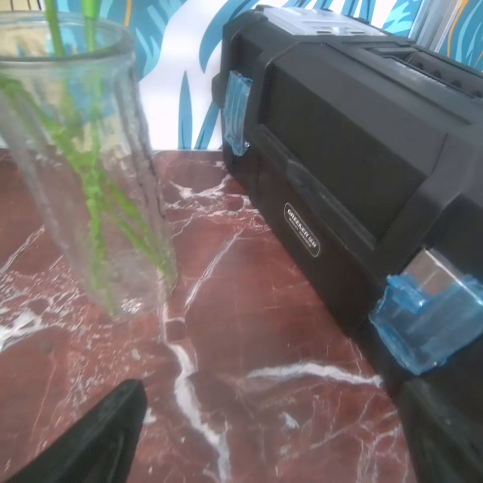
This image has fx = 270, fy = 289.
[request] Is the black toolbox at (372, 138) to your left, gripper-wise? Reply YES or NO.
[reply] NO.
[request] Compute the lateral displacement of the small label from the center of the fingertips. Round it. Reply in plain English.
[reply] Best guess: 1 inch right.
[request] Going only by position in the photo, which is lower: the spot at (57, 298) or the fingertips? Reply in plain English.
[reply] In the photo, the fingertips appear lower than the spot at (57, 298).
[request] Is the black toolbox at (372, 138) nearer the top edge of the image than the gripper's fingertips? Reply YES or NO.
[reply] YES.
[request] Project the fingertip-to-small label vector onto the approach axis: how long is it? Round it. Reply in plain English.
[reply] The small label: 7 inches.
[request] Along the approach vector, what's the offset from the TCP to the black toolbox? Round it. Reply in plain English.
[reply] 5 inches ahead.
